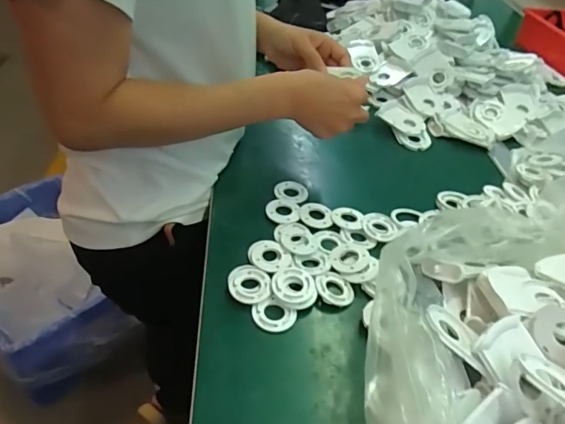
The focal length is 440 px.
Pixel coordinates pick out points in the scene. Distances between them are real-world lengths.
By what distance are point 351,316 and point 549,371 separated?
0.179m

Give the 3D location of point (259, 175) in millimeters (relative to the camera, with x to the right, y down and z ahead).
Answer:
(-32, -52, 632)

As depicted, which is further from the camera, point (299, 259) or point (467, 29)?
point (467, 29)

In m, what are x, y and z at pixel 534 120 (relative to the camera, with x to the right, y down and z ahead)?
(0.456, -0.165, 0.800)

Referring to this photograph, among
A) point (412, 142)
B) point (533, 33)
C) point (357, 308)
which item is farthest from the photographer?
point (533, 33)

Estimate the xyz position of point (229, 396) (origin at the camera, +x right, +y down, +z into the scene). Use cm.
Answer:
(-4.6, 16.0, 38.4)

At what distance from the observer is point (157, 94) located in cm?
43.4

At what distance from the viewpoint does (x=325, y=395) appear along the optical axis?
0.395 meters

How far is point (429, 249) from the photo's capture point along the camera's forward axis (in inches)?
20.12

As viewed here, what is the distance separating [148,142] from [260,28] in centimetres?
25.6

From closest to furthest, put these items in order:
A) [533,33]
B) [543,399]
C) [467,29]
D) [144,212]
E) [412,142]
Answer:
[543,399] → [144,212] → [412,142] → [467,29] → [533,33]

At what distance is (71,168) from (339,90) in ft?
1.111

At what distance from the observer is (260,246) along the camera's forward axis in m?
0.506

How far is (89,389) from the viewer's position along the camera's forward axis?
1104 mm

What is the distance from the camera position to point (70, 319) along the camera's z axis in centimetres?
108.9

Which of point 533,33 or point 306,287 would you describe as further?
point 533,33

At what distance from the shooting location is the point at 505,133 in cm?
77.2

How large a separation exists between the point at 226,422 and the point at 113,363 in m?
0.874

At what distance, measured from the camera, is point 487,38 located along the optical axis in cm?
91.1

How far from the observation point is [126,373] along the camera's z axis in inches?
43.91

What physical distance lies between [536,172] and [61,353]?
110.7 centimetres

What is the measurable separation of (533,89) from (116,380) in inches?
44.97

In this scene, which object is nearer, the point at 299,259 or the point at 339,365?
the point at 339,365
